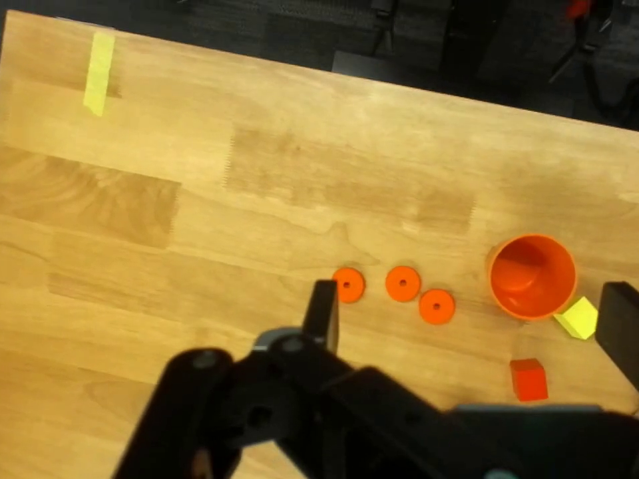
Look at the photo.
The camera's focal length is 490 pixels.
Suppose the left side of the image were blacked out. Would the orange cup be hidden?
(A) no
(B) yes
(A)
If held right in front of the wrist camera, which would block more of the view, the orange disk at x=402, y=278 or the orange cup?
(A) the orange disk
(B) the orange cup
(B)
Is a leftward move in the image the correct choice for getting from the orange cup to the orange disk?
(A) no
(B) yes
(B)
Suppose two grippers wait at opposite side edges of the image. Which one, left or right, has the shorter reach to the red block at x=526, y=368?
(A) right
(B) left
(A)
Reading the image from its right edge, does the red block at x=526, y=368 come later than the orange disk?
(A) yes
(B) no
(B)
